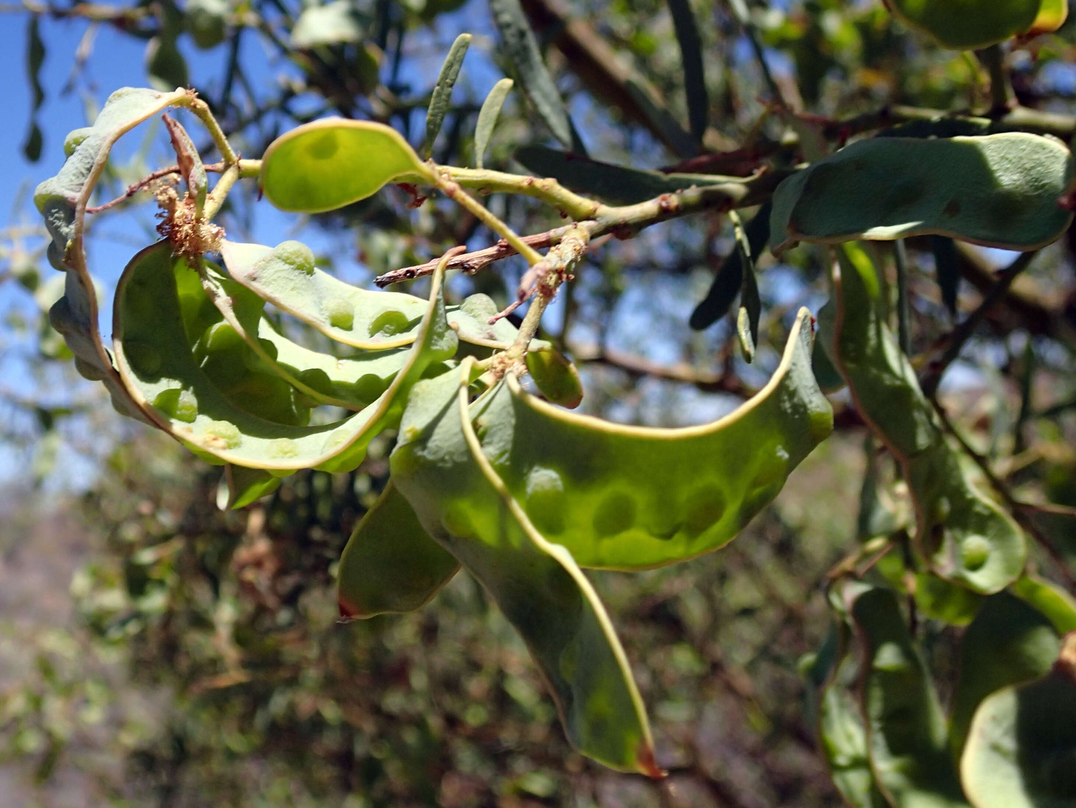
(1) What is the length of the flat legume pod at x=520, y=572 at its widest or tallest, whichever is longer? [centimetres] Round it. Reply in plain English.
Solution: About 4 centimetres.
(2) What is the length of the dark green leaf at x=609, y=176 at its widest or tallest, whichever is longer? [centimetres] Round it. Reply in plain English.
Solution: About 3 centimetres.
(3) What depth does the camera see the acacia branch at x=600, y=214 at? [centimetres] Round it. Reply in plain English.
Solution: Roughly 16 centimetres.
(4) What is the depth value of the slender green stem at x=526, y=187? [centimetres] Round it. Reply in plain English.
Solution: Its depth is about 15 centimetres.
